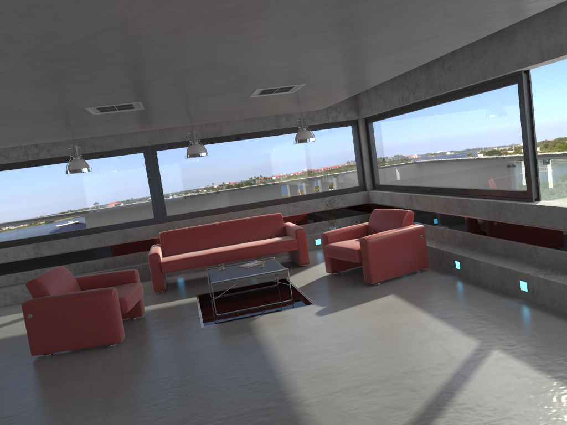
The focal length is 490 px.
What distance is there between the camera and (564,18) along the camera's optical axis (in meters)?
4.68

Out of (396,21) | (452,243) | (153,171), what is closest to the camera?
(396,21)

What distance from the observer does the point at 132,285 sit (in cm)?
629

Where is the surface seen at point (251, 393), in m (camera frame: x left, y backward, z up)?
(0.26, -4.01, -1.47)

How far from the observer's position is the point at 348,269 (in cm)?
772

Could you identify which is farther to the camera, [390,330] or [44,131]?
[44,131]

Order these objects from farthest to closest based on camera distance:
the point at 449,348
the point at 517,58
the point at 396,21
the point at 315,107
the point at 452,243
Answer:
the point at 315,107, the point at 452,243, the point at 517,58, the point at 449,348, the point at 396,21

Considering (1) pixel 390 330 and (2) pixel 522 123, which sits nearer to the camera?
(1) pixel 390 330

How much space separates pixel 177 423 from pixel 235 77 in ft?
9.64

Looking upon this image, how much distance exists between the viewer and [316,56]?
13.3 feet

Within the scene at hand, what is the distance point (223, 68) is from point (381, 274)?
3.74 m

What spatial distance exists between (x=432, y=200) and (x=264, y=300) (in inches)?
122

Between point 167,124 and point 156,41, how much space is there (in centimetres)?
494

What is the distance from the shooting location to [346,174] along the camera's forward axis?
10.2 metres

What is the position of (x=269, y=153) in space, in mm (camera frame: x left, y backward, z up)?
(283, -9846, 1194)

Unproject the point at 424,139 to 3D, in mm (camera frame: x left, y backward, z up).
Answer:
(-2295, -7966, 1190)

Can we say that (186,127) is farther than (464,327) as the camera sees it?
Yes

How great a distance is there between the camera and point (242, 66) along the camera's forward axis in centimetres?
403

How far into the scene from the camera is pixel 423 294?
5.95 meters

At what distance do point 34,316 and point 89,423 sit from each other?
83.7 inches

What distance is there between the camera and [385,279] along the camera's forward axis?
21.8ft

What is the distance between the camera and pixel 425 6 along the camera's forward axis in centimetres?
300

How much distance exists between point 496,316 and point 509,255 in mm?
1362
